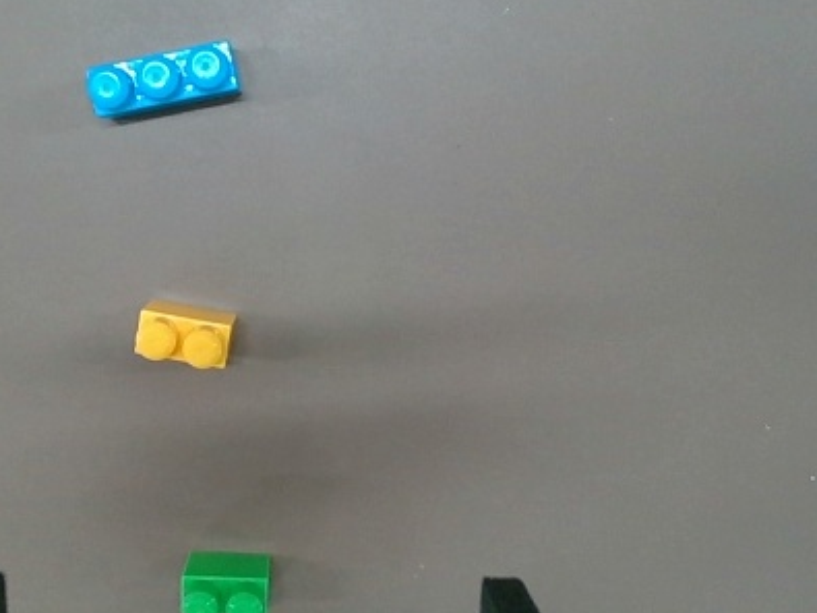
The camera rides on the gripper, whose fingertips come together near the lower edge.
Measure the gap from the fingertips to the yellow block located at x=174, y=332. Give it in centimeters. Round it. 38 centimeters
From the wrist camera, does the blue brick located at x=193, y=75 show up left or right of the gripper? Left
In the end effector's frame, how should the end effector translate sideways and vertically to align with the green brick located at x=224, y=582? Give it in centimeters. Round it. 4 centimeters to the left, 19 centimeters down
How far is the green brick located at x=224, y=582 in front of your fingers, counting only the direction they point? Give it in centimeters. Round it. 40 centimeters
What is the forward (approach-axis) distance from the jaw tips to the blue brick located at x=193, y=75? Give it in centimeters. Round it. 36 centimeters
